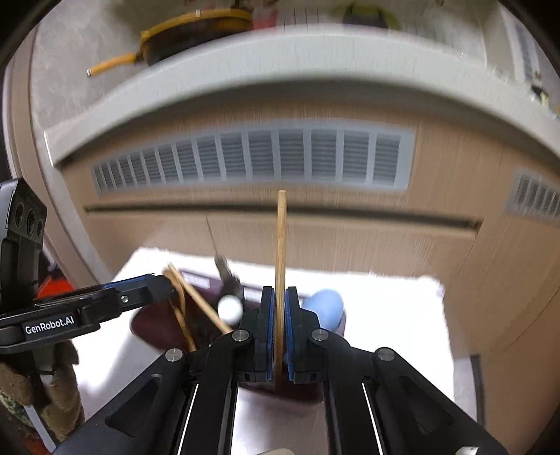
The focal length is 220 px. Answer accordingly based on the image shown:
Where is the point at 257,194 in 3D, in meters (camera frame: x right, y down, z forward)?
(-0.029, -0.059, 0.288)

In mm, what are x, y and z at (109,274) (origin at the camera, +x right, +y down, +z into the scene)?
(-596, 132, 578)

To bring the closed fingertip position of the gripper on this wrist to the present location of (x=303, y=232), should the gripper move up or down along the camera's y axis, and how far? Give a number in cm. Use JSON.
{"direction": "up", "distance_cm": 4.4}

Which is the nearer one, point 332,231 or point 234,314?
point 234,314

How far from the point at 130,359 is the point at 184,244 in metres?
0.24

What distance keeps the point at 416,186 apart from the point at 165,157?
357 mm

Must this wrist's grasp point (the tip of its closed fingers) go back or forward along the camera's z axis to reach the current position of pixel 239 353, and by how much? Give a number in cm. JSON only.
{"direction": "back", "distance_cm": 5.6}

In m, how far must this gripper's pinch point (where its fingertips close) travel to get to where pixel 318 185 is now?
0.17

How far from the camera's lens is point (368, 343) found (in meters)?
0.23

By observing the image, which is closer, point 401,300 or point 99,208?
point 401,300

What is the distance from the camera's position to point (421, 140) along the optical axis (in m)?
0.19

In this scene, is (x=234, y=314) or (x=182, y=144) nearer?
(x=234, y=314)

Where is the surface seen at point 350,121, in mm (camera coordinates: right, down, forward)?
(80, -129, 205)

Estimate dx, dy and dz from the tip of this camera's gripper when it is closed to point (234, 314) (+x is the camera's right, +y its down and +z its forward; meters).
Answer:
(-0.037, 0.026, 0.037)

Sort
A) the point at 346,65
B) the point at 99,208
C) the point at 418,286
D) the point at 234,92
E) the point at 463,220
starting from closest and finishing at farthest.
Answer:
the point at 346,65, the point at 234,92, the point at 463,220, the point at 418,286, the point at 99,208

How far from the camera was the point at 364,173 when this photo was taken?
0.24 metres

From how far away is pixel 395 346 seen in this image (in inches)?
8.68

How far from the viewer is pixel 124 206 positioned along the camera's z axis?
37.7cm

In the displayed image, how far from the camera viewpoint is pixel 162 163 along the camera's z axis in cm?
28.7

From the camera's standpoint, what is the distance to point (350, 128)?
0.690 feet

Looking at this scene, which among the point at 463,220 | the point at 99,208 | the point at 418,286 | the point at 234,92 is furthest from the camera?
the point at 99,208

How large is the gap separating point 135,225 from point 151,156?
184 mm

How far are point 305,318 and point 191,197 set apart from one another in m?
0.29

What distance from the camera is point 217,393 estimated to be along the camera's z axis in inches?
1.96

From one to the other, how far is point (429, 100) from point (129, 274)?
0.57 meters

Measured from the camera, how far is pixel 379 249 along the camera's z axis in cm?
29.5

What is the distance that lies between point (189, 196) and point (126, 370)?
0.29 metres
